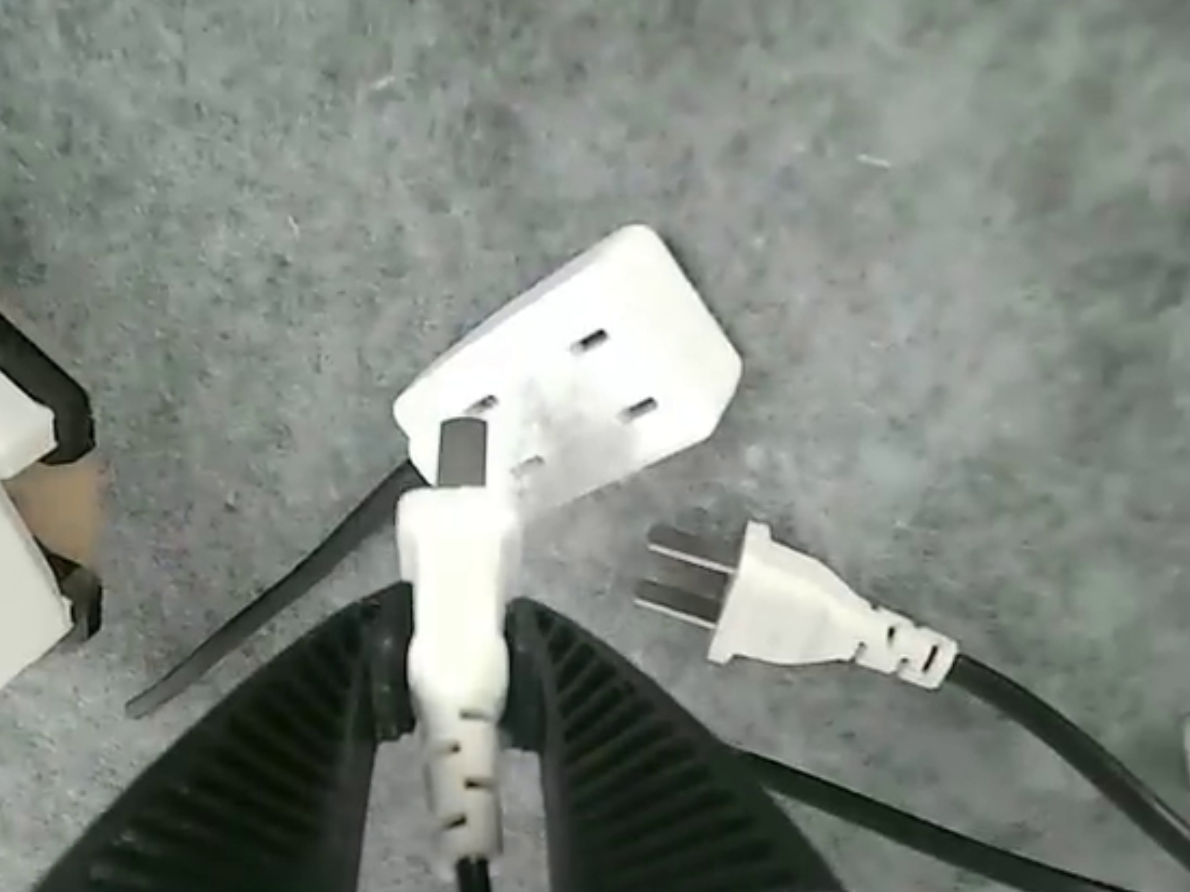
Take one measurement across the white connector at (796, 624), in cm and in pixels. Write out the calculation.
Actual span: about 2.0 cm
Endpoints: (791, 664), (805, 553)
Span in the image = sqrt((805 - 791)^2 + (664 - 553)^2) = 112 px
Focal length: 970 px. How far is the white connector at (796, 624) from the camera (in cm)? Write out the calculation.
Distance = focal length * actual span / span in the image = 970 * 2.0 / 112 = 17.3 cm
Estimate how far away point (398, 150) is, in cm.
15.8
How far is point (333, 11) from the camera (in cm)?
15.1
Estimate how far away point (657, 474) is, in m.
0.173
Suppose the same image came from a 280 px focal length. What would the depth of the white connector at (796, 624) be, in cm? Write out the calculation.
Distance = focal length * actual span / span in the image = 280 * 2.0 / 112 = 5.0 cm
